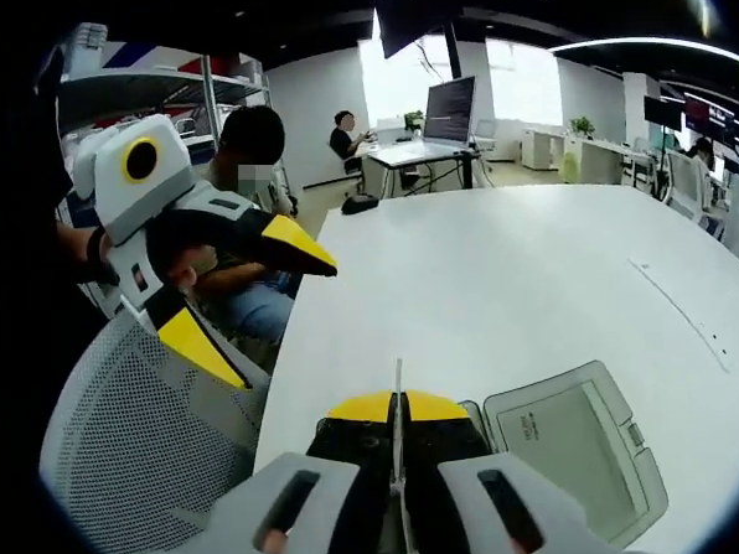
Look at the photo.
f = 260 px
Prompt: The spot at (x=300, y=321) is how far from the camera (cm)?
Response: 34.4 cm

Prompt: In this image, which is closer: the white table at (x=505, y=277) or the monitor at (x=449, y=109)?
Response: the white table

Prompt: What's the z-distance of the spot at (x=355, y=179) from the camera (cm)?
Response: 446.4 cm

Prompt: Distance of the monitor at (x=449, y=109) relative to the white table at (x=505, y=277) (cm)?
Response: 68.6 cm

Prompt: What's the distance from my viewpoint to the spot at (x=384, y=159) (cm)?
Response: 75.0 cm

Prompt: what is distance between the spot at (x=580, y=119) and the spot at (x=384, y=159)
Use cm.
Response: 418.8 cm

